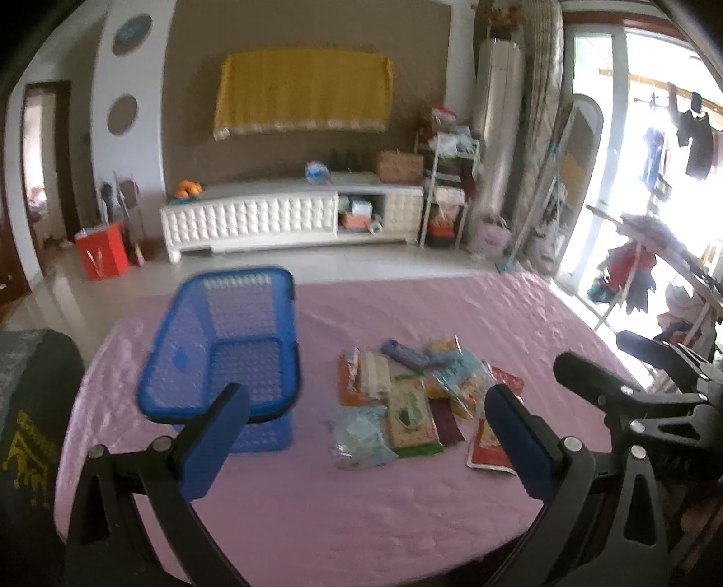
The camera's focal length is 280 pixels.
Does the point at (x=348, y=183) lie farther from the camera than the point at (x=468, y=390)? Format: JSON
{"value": true}

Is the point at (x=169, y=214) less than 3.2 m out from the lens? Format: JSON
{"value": true}

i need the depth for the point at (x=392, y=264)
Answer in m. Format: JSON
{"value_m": 1.7}

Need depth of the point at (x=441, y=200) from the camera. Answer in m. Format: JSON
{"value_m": 1.7}

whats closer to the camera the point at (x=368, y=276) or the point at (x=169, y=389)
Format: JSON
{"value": "point at (x=169, y=389)"}

